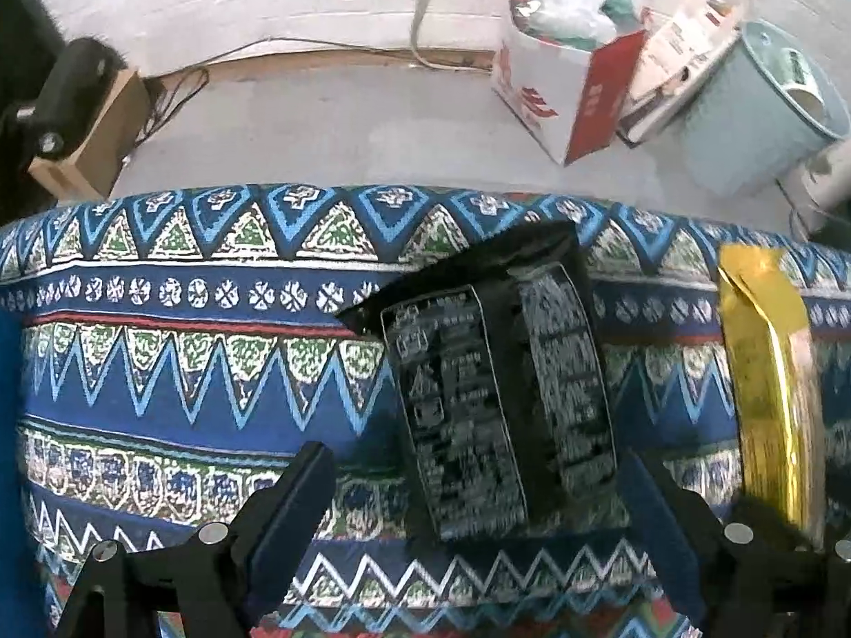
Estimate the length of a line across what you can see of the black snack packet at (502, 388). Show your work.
True size ≈ 6.7 cm
Edges: (402, 409), (604, 368)
Size in pixels = sqrt((604 - 402)^2 + (409 - 368)^2) = 206 px
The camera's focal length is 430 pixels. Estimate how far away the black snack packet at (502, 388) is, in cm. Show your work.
Depth = focal length * true size / size in pixels = 430 * 6.7 / 206 = 14.0 cm
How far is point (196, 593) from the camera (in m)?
0.051
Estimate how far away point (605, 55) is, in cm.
39.6
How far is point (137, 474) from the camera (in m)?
0.125
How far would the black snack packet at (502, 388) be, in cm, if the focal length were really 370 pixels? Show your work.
Depth = focal length * true size / size in pixels = 370 * 6.7 / 206 = 12.0 cm
